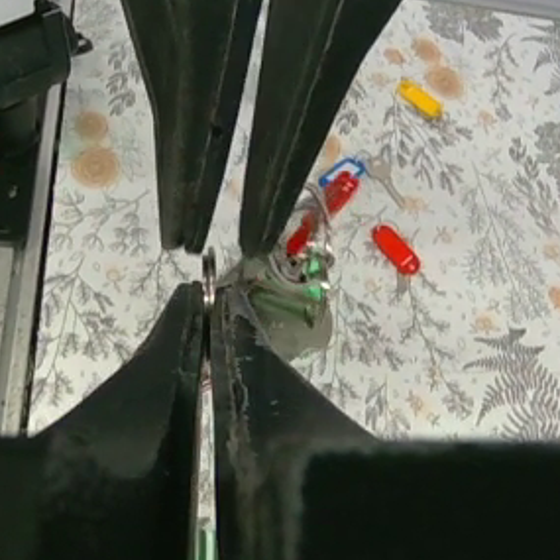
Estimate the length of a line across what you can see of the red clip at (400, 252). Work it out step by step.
Actual span ~ 4.8 cm
Edges: (375, 227), (418, 271)
Span in the image = sqrt((418 - 375)**2 + (271 - 227)**2) = 62 px
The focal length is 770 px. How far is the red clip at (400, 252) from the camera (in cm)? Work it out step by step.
Depth = focal length * actual span / span in the image = 770 * 4.8 / 62 = 59.6 cm
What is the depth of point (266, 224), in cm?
15.1
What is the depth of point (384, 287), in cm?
60.9
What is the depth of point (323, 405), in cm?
8.5
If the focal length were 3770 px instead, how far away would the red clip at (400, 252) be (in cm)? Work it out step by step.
Depth = focal length * actual span / span in the image = 3770 * 4.8 / 62 = 291.9 cm
